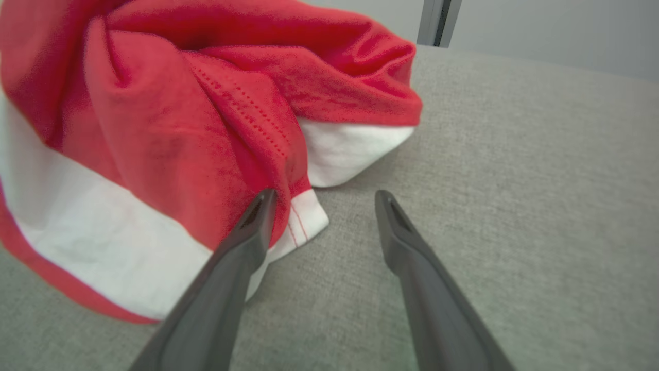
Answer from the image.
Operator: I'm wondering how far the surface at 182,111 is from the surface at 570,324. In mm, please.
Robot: Looks like 154 mm.
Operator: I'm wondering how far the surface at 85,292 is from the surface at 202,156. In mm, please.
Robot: Looks like 65 mm.
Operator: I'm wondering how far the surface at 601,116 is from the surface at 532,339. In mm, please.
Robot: Looks like 171 mm.
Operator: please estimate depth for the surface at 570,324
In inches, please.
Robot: Looks like 3.4 in.
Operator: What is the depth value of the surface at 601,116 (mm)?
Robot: 161 mm.
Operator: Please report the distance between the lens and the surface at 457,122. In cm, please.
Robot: Depth: 15.7 cm.
